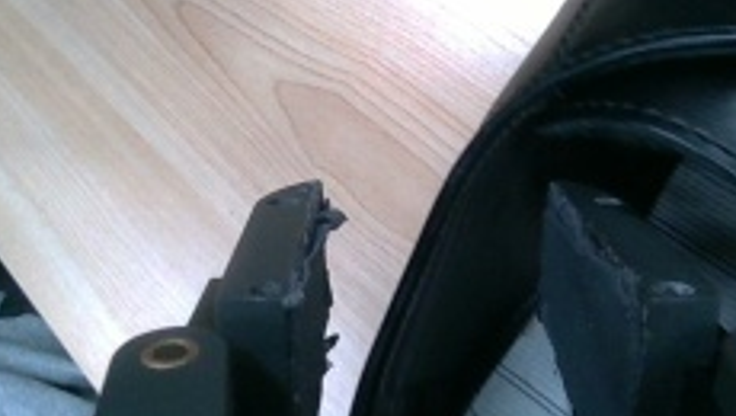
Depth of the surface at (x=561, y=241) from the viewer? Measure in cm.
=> roughly 9.4 cm
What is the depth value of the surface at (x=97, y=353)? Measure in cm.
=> roughly 25.4 cm
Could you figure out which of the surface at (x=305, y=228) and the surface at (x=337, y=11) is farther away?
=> the surface at (x=337, y=11)
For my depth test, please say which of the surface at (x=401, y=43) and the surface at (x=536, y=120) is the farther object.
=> the surface at (x=401, y=43)
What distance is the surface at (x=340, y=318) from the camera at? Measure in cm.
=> roughly 21.3 cm
